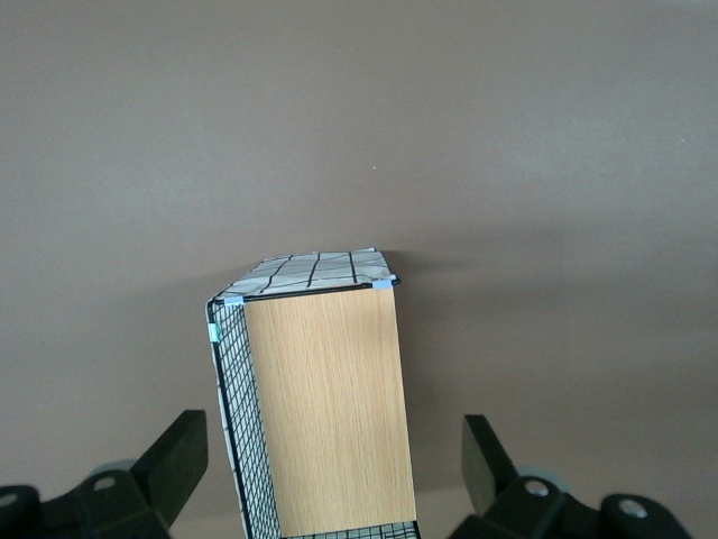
Depth to the point at (424, 158), please. Roughly is fine.
Its depth is about 55 cm.
How far does the camera sit from the point at (456, 43)? Roughly is fine.
That's 52 cm.
Say the depth of the point at (72, 191). Roughly is fine.
About 54 cm from the camera.
